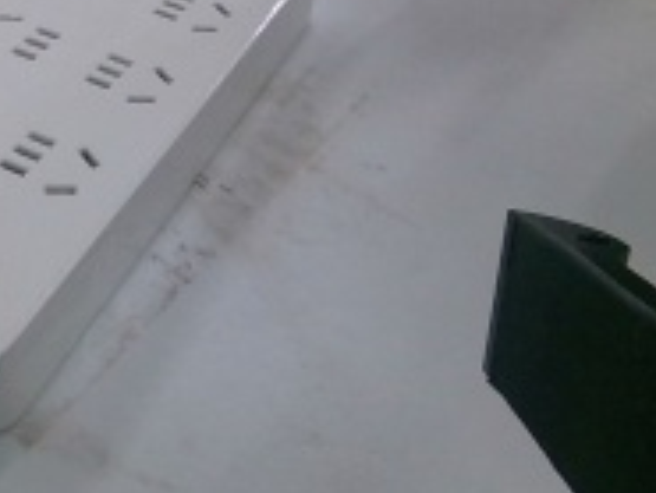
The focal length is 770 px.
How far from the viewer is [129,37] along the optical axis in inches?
9.02

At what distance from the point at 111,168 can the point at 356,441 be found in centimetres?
9.0

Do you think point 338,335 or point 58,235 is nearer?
point 58,235

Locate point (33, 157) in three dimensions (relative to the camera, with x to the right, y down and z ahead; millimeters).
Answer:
(-75, -23, 188)

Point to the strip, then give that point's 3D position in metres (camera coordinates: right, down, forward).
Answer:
(26,111), at (-0.081, -0.037, 0.197)

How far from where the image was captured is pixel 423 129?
0.913ft

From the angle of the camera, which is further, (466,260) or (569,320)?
(466,260)

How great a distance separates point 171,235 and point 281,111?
2.83 inches

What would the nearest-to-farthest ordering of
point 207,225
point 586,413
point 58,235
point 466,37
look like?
1. point 586,413
2. point 58,235
3. point 207,225
4. point 466,37

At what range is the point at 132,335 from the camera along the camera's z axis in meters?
0.193

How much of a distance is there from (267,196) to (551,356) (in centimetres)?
14.6

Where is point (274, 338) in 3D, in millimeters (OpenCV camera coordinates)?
(-15, 24, 204)

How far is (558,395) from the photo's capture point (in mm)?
102

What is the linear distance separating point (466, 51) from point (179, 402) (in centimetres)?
19.7

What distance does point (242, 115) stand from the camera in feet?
0.858

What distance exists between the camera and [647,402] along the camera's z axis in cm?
8.7

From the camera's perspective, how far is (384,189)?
0.829ft

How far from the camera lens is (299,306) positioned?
0.213 m
